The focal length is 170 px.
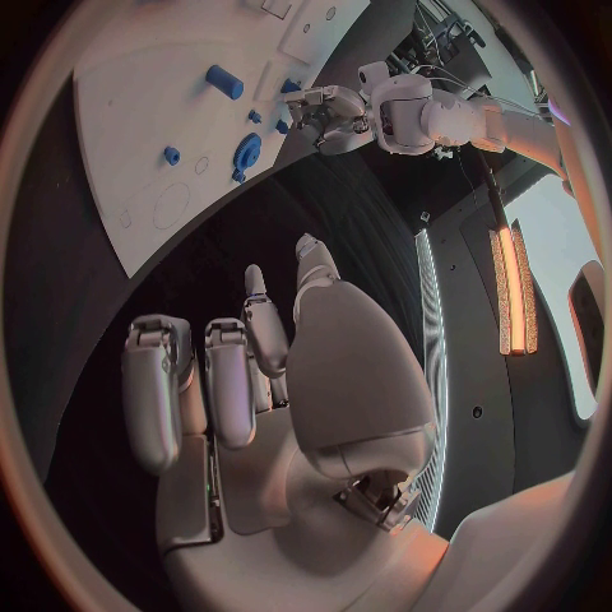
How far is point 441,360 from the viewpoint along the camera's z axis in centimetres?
116.6

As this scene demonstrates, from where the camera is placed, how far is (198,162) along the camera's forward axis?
0.180 m

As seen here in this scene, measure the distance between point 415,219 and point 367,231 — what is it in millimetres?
1556

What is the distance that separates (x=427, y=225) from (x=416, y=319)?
1.494m

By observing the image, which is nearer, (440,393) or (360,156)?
(440,393)

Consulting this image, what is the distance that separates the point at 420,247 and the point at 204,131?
2.651 metres

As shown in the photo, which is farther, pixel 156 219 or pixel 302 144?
pixel 302 144

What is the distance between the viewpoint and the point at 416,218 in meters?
2.107

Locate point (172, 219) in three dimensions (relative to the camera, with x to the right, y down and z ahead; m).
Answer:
(-0.194, -0.104, 0.207)

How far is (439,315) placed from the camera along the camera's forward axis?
4.504 ft

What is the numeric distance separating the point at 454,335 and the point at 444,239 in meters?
1.145

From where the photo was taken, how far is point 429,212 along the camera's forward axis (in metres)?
1.965

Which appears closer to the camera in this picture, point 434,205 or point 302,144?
point 302,144

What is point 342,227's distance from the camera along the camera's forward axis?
105.1 centimetres

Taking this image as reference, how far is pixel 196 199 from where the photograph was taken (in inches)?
9.21

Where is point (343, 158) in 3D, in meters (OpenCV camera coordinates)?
(0.450, -1.241, 1.536)

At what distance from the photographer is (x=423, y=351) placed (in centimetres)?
136.1
